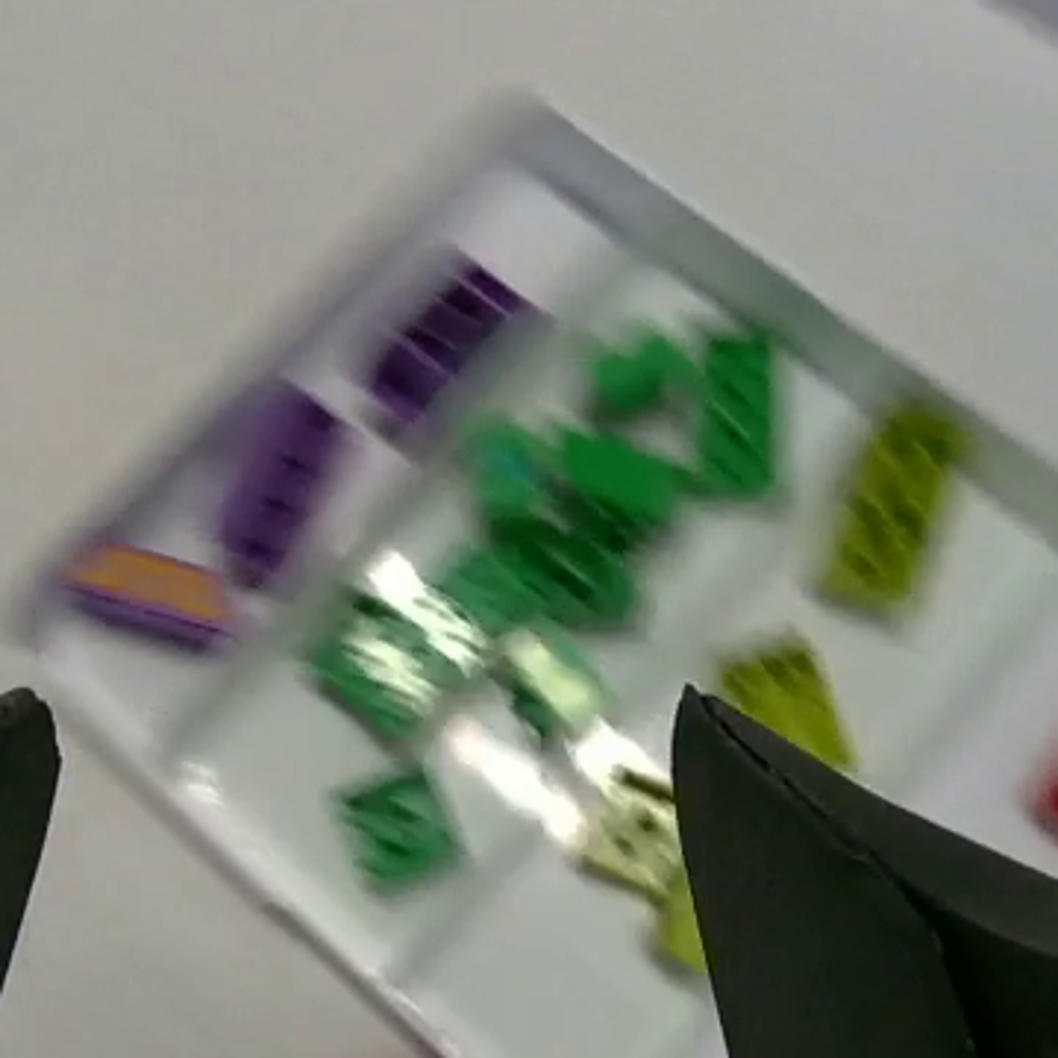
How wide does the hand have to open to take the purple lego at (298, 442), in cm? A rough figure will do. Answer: I'd estimate 3 cm.
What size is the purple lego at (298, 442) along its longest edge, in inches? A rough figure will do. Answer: Maybe 3 in.
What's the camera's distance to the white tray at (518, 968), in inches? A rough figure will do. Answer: Looks like 14 in.
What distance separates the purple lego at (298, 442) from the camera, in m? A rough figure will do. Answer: Depth: 0.39 m.
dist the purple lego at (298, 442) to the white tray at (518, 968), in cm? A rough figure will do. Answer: 19 cm or so.
